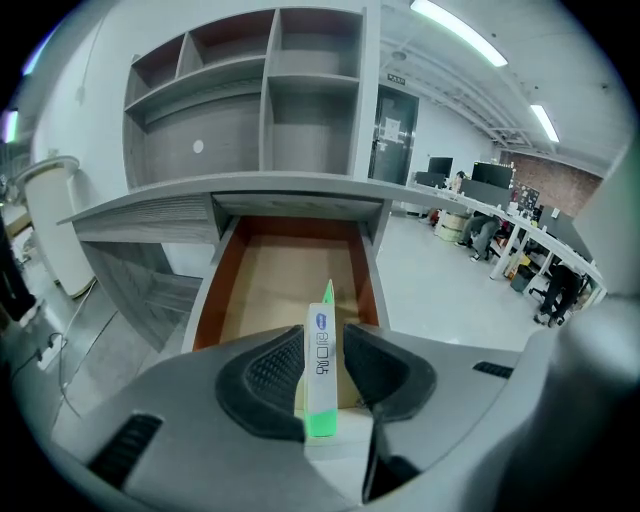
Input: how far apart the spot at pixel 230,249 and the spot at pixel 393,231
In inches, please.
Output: 87.9in.
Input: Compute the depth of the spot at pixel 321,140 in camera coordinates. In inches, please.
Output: 16.0in.
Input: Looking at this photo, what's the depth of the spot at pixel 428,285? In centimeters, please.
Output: 105.5cm.
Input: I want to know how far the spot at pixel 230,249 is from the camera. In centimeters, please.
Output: 16.8cm.
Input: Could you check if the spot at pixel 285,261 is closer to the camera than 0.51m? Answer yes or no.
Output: Yes.
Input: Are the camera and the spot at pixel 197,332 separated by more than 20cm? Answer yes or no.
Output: No.
